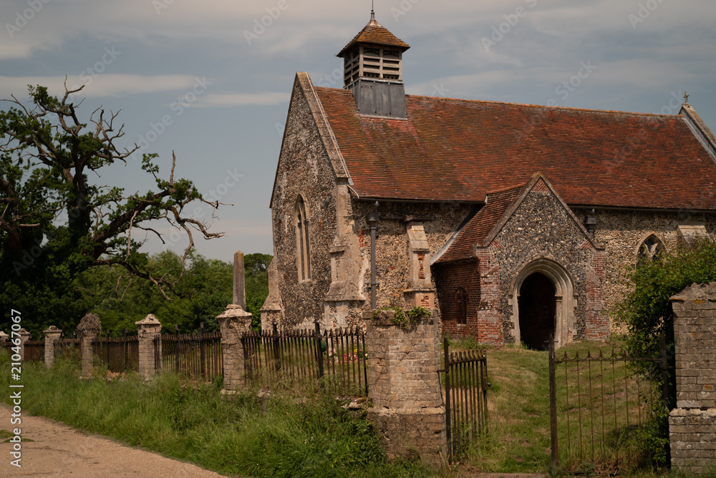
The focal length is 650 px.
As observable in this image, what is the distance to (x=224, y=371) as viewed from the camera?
39.9 ft

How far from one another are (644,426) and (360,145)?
1329 centimetres

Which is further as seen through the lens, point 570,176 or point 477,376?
point 570,176

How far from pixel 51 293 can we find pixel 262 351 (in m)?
12.8

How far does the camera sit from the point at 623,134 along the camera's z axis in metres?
24.6

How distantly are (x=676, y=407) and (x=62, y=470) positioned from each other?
849 cm

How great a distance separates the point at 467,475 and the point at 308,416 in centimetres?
245

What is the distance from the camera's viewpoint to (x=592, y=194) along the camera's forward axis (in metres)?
20.9

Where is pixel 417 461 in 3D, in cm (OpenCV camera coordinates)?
(79, 300, 878)

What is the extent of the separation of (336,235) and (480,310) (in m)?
4.64

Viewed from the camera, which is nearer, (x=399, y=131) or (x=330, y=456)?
(x=330, y=456)

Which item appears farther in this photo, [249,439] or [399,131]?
[399,131]

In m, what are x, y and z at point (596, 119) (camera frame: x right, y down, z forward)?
(9.14, -4.61, 25.09)

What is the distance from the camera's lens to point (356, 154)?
65.5ft

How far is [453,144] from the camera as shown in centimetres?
2198

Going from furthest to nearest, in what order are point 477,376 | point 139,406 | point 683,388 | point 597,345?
point 597,345 → point 139,406 → point 477,376 → point 683,388

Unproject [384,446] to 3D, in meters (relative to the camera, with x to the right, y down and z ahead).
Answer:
(0.36, 2.85, 8.95)

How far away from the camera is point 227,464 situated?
31.4 ft

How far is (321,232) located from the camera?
65.9 feet

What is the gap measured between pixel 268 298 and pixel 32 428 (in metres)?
11.0

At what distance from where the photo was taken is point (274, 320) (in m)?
22.8

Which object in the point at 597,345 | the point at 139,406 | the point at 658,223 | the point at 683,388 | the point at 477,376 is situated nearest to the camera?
the point at 683,388

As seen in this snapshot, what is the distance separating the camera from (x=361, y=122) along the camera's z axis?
2145 centimetres
